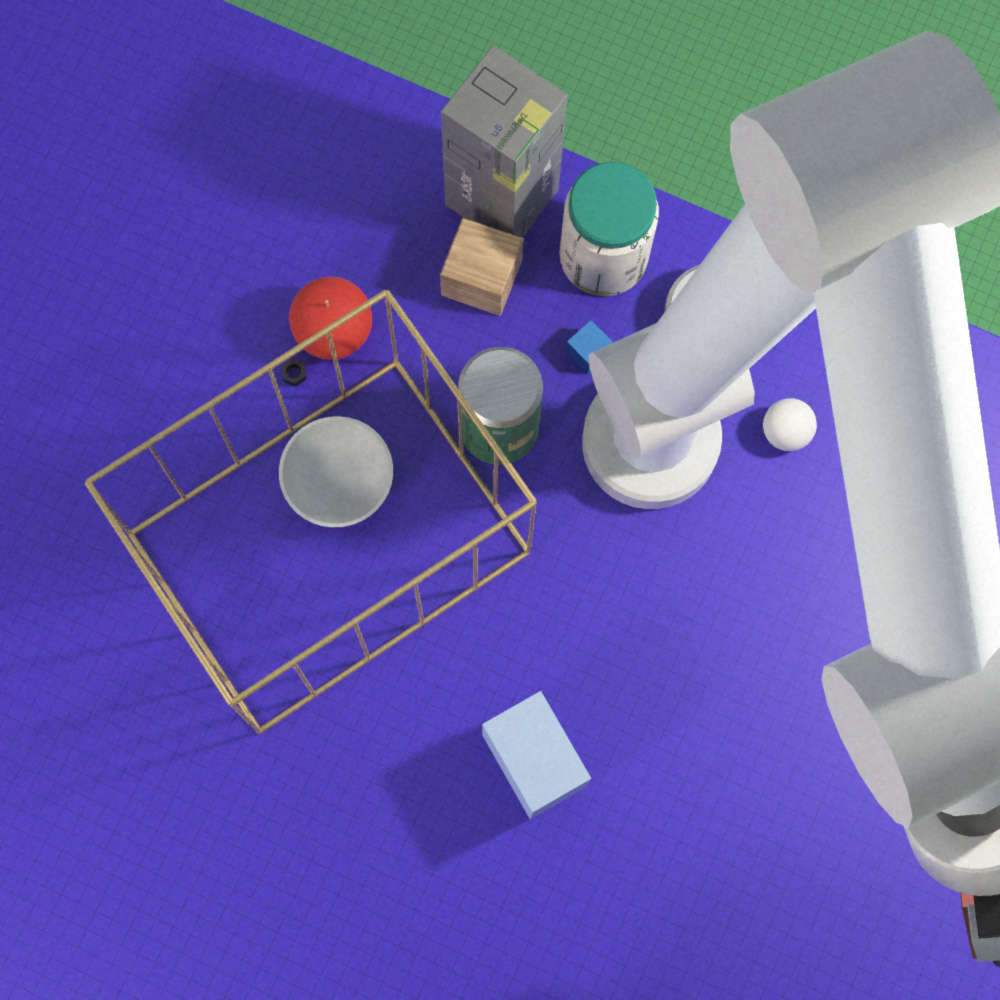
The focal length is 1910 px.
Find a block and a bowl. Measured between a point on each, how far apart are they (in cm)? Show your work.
Block: at (586, 344), depth ≈ 159.2 cm
Bowl: at (335, 471), depth ≈ 158.9 cm
Offset across the image ≈ 23.4 cm
Depth offset = 159.2 - 158.9 = 0.3 cm
Straight-line distance = √(offset across the image² + depth offset²) = √(23.4² + 0.3²) = 23.4 cm
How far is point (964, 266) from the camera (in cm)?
240.4
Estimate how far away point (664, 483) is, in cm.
155.8
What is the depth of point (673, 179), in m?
2.427
